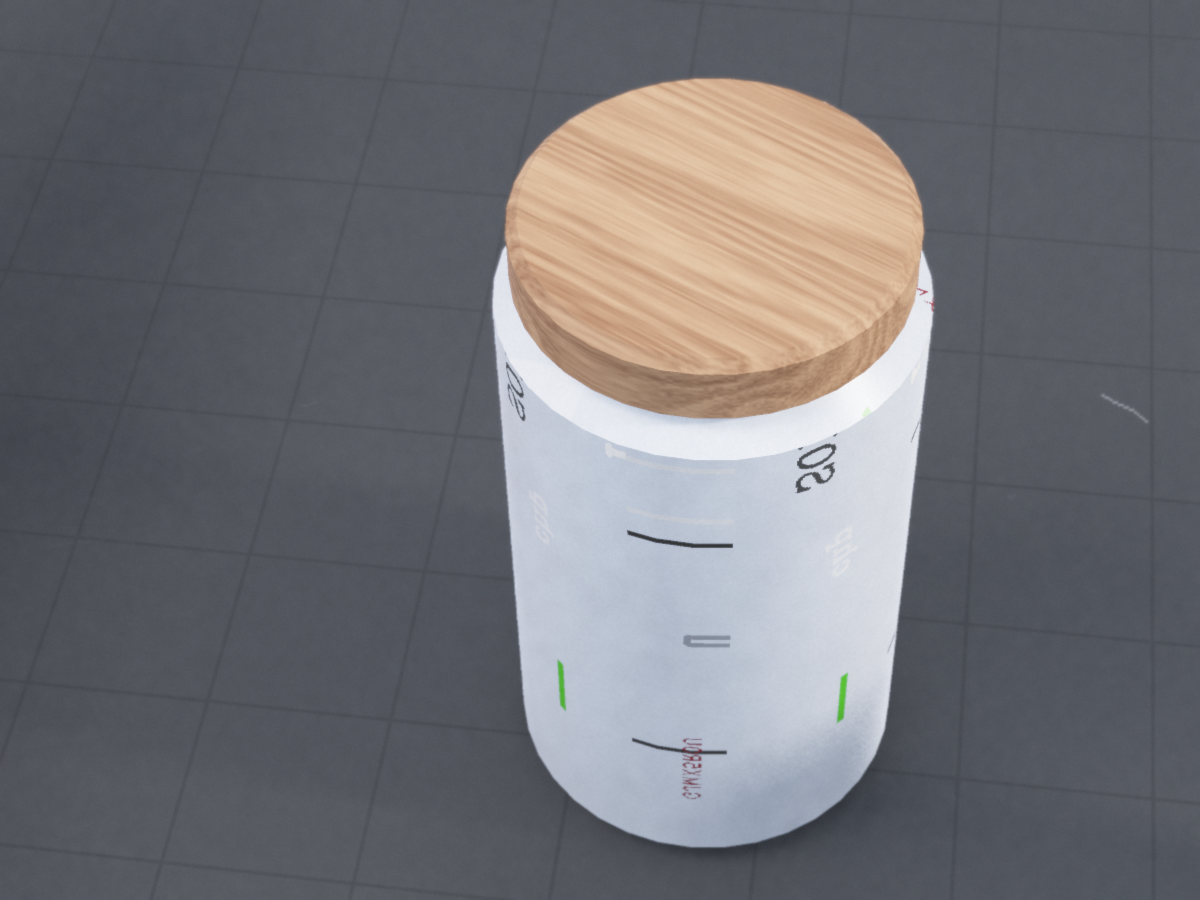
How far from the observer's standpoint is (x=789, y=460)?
42.6 cm

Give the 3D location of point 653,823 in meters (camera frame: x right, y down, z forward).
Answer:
(0.011, 0.076, 0.515)

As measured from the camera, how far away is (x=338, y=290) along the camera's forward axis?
2.070ft

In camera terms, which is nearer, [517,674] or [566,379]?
[566,379]

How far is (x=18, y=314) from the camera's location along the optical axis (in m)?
0.628

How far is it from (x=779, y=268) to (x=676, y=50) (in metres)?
0.274

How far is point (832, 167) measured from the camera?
1.441 ft

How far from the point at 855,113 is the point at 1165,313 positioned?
0.338ft

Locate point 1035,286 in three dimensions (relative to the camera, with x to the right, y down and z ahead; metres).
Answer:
(0.108, -0.041, 0.627)

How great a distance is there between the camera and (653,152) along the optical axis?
44.3 centimetres

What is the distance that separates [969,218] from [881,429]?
218 millimetres

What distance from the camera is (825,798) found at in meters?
0.519

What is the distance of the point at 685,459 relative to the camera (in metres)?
0.424

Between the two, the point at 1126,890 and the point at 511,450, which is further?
the point at 1126,890

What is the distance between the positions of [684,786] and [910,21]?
0.274 meters

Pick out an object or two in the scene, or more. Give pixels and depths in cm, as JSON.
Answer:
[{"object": "jar", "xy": [710, 451], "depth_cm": 42.3}]

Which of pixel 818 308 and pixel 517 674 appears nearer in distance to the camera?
pixel 818 308

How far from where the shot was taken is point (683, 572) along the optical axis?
0.448m
